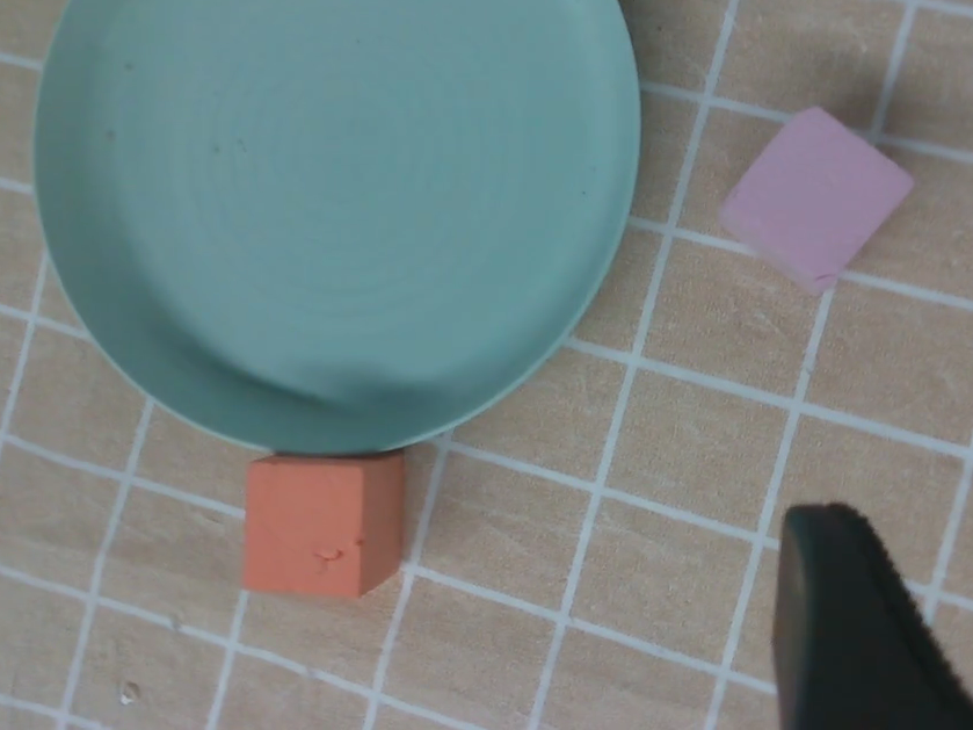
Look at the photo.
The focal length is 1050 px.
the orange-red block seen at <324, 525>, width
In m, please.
Maybe 0.047m.
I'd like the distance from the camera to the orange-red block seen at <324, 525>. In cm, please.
Approximately 29.0cm.
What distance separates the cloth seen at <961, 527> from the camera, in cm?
Estimated at 29.1cm.
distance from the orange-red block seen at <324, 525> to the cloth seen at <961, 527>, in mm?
The distance is about 176mm.
